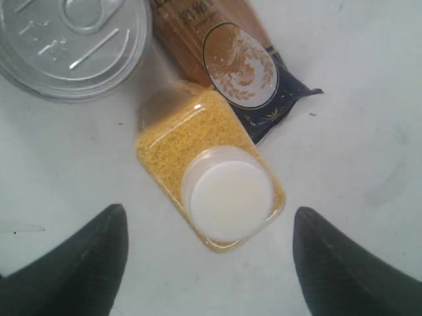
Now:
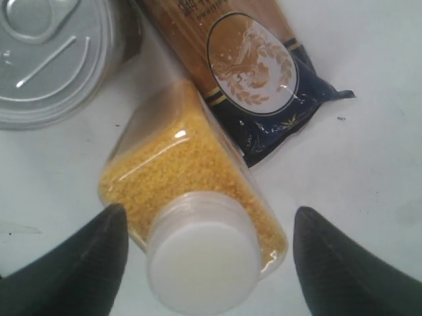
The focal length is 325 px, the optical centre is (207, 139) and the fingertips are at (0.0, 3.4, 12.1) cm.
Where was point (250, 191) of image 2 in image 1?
[256, 152]
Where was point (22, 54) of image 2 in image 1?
[75, 42]
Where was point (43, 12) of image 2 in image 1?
[94, 8]
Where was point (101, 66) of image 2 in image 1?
[140, 53]
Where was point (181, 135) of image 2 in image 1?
[201, 106]
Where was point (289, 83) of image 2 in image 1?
[271, 81]
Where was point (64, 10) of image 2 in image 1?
[112, 7]
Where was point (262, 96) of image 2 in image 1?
[250, 92]
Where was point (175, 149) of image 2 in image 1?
[197, 117]
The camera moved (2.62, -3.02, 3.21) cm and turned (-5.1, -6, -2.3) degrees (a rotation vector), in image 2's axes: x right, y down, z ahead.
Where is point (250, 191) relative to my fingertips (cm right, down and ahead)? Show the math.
Same point in image 1: (256, 152)
Lens distortion: small
With the camera's turn undone = (256, 152) rotated by (5.1, 6, 2.3) degrees = (292, 126)
Parallax in y = 126 - 191 = -65 px
Pixels from centre = 126 - 139 = -13 px
Depth = (focal length * move down - pixels from centre * move ahead) / parallax = (325 * (-3.02) - (-13) * 3.21) / (-65) = (-981.5 - (-41.73)) / (-65) = -939.77 / (-65) = 14.5 cm
Right of the camera = (x - centre x) * depth / focal length = (250 - 207) * 14.5 / 325 = 1.9 cm
Down from the camera = (y - centre y) * depth / focal length = (191 - 139) * 14.5 / 325 = 2.3 cm
From the fingertips = (right, down, depth) - fingertips = (1.9, 2.3, 14.5) - (0.0, 3.4, 12.1) = (1.9, -1.1, 2.4) cm
If I closed now, would that point be between the fingertips? no
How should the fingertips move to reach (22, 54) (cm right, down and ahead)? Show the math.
Same point in image 1: (75, 42)
Lens distortion: small
With the camera's turn undone = (75, 42) rotated by (5.1, 6, 2.3) degrees = (114, 9)
Parallax in x = 114 - 22 = 92 px
Pixels from centre = 114 - 207 = -93 px
Depth = (focal length * move right - pixels from centre * move ahead) / parallax = (325 * 2.62 - (-93) * 3.21) / 92 = (851.5 - (-298.53)) / 92 = 1150.03 / 92 = 12.5 cm
Right of the camera = (x - centre x) * depth / focal length = (22 - 207) * 12.5 / 325 = -7.1 cm
Down from the camera = (y - centre y) * depth / focal length = (54 - 139) * 12.5 / 325 = -3.3 cm
From the fingertips = (right, down, depth) - fingertips = (-7.1, -3.3, 12.5) - (0.0, 3.4, 12.1) = (-7.1, -6.7, 0.4) cm
If I closed now, would that point be between the fingertips? no
